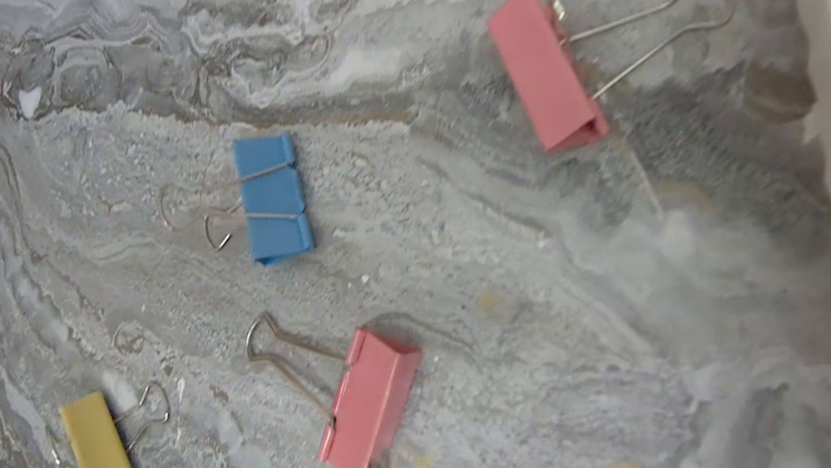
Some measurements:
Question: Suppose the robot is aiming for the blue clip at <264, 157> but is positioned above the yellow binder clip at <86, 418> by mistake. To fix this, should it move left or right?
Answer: right

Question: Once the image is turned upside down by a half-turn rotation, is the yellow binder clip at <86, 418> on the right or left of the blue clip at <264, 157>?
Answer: right

